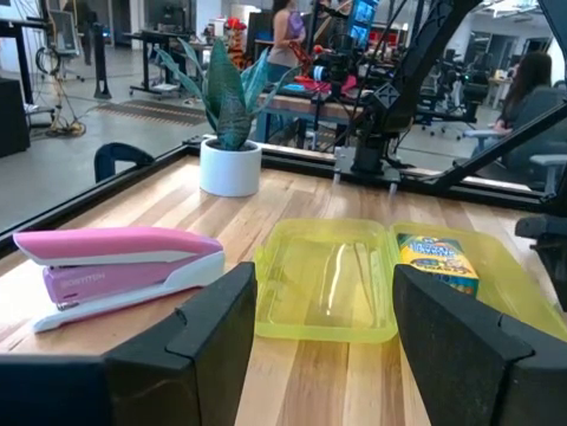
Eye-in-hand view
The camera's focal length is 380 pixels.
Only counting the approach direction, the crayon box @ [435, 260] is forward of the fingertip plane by 26.0 cm.
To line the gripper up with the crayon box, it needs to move 13.2 cm right.
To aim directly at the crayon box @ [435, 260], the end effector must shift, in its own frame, down.
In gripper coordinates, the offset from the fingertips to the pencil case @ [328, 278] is 2.4 cm right, 15.3 cm down and 27.7 cm forward.
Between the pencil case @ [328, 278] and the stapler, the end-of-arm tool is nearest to the stapler.
